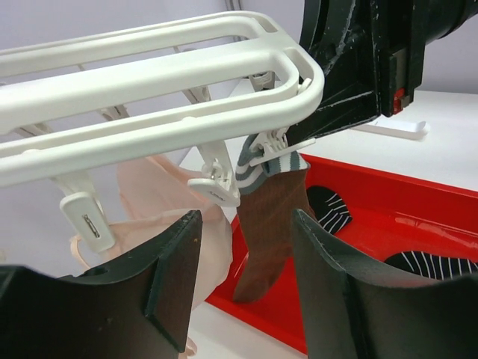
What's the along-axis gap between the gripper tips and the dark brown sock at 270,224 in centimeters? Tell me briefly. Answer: 7 centimetres along the approach axis.
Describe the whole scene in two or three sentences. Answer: A white hanging frame with clips holds pale pink and brown fabric items above a white surface. Behind them is a red container with dark striped items inside, and a black mechanical arm reaches in from the upper right. Two dark gripper fingers are visible at the bottom.
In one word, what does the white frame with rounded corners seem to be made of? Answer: Plastic
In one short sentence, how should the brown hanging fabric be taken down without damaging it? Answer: Support the fabric and open the clip holding it before pulling it away.
